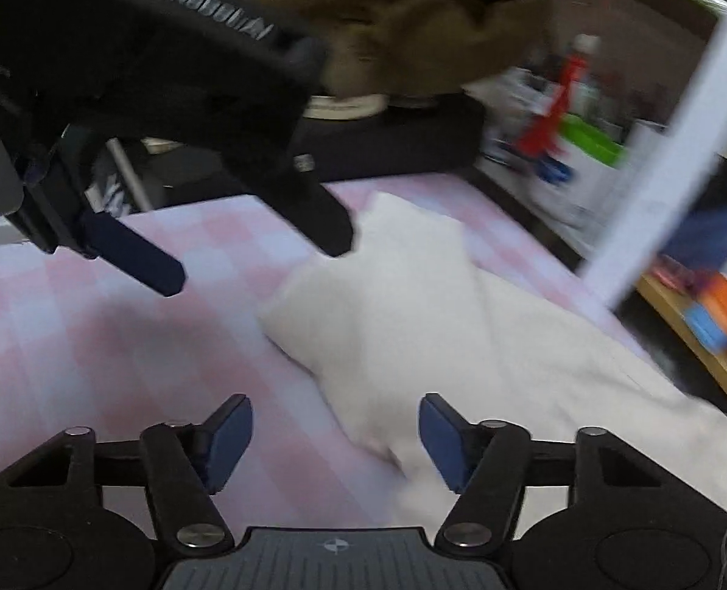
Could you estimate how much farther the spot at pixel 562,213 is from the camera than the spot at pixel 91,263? 8.8 in.
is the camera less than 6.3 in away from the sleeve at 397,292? No.
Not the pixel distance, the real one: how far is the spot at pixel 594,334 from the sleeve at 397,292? 6.8 in.
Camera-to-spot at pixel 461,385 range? 9.9 in.
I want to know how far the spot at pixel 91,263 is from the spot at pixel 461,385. 8.7 in.
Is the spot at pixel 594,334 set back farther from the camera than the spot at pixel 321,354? Yes.
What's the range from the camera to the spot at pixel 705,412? 11.2 in.
